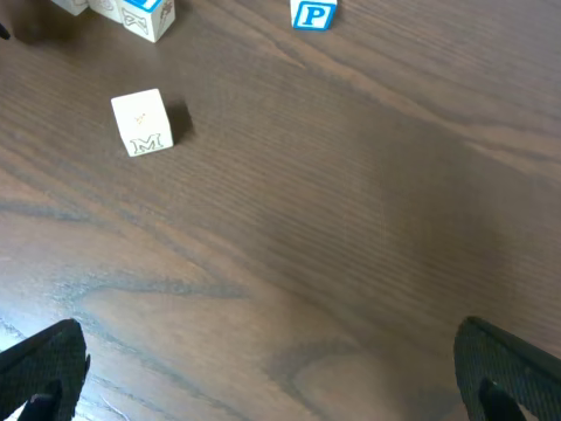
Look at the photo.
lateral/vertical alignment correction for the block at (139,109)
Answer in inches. left 3.1 inches and up 1.2 inches
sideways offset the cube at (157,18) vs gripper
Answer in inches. left 3.1 inches
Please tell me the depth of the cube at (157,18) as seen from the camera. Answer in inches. about 10.7 inches
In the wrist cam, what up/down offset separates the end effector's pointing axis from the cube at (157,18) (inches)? up 3.3 inches
